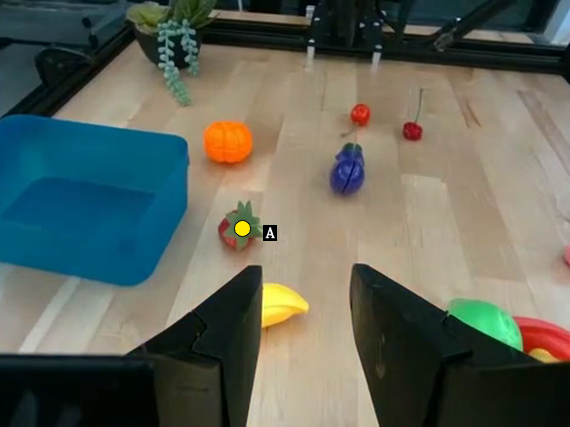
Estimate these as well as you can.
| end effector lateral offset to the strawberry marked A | 37 mm left |
